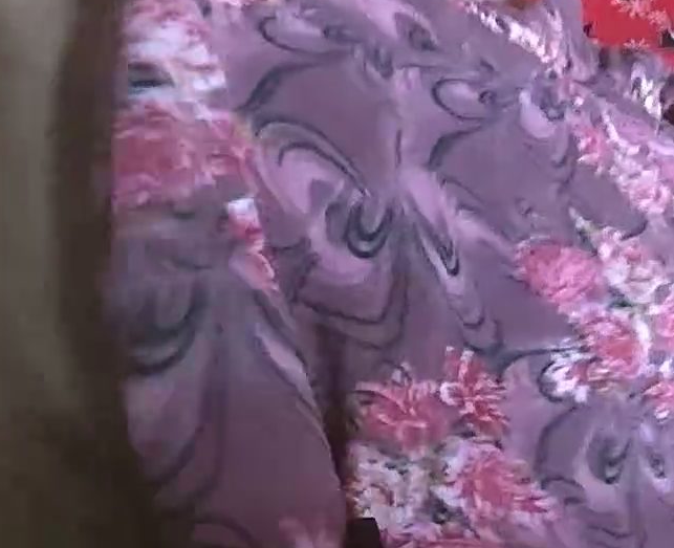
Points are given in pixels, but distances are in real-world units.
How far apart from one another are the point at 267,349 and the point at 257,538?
0.095 ft

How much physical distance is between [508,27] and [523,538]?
15.7 centimetres

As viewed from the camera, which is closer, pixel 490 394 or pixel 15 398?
pixel 15 398

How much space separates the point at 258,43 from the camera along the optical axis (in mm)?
146

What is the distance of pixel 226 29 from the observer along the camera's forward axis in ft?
0.46

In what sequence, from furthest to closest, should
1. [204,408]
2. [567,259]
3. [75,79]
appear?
[567,259], [75,79], [204,408]

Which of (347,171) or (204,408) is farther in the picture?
(347,171)

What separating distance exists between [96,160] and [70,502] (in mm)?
64

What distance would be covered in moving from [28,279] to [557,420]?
126 mm

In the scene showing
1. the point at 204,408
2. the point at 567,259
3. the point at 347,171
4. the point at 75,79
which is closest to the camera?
the point at 204,408

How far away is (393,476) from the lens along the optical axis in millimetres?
126

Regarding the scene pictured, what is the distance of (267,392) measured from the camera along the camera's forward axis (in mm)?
97

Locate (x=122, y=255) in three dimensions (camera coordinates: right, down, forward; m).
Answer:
(-0.034, -0.004, 0.098)

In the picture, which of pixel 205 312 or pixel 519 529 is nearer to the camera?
pixel 205 312

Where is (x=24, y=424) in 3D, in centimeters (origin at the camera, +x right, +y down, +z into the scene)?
(-5.2, 2.4, 9.7)

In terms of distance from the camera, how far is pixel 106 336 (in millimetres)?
111

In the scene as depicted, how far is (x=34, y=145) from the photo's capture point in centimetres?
11.6

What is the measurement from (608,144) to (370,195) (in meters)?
0.11

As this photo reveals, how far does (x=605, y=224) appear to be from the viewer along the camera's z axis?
0.19 meters

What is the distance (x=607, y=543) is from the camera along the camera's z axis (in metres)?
0.15

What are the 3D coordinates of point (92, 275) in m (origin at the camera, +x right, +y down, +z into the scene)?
(-0.045, -0.001, 0.113)

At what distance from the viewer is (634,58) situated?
257 millimetres

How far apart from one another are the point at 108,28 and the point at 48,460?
95 mm
